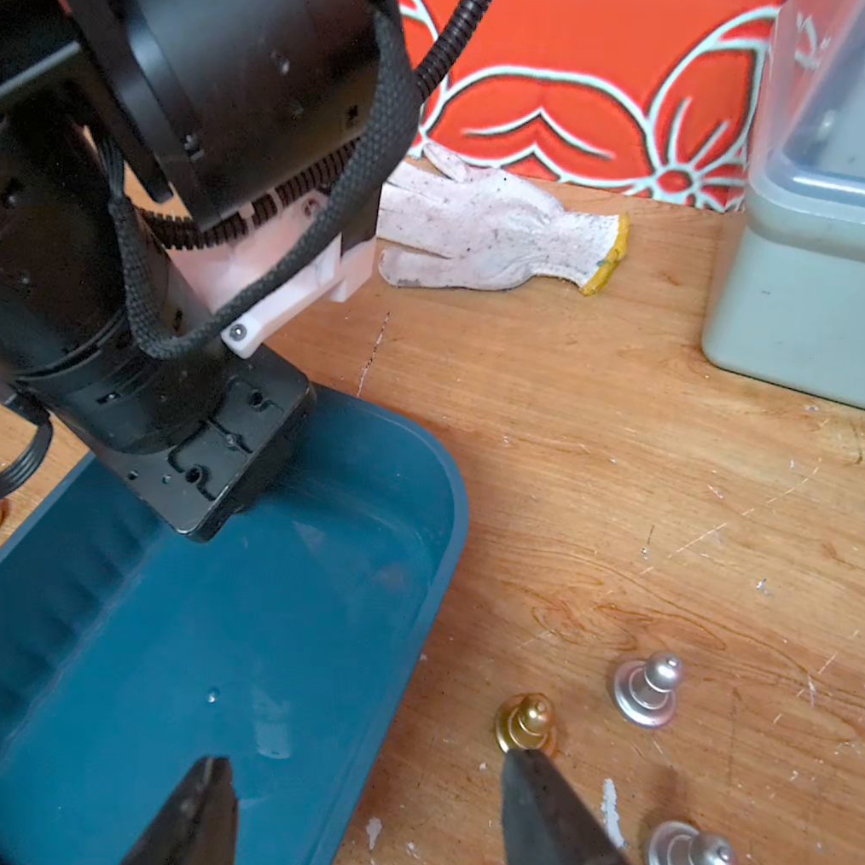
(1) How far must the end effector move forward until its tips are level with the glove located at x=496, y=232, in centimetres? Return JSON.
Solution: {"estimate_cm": 38.2}
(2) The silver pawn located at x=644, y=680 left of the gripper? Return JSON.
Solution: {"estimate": false}
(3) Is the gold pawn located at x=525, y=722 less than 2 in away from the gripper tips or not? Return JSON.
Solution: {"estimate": false}
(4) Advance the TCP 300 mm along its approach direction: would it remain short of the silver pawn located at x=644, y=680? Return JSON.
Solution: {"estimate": false}
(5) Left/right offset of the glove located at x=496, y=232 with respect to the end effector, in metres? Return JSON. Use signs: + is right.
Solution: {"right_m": 0.090}
